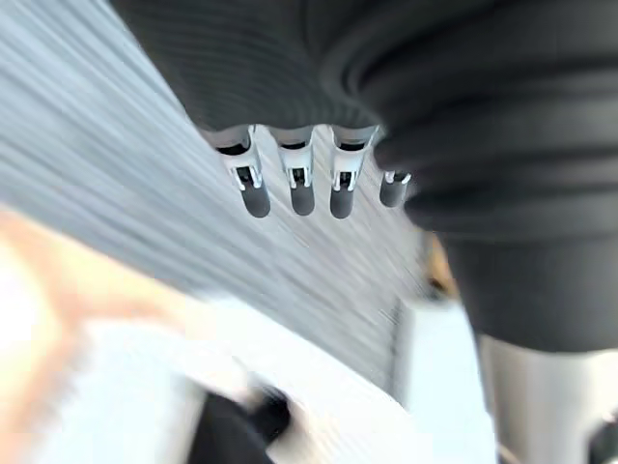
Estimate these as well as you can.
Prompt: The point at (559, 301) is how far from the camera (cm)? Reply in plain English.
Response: Close to 6.9 centimetres.

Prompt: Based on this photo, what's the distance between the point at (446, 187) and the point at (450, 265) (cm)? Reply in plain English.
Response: Estimated: 2.9 centimetres.

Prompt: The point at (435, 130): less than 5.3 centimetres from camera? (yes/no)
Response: no

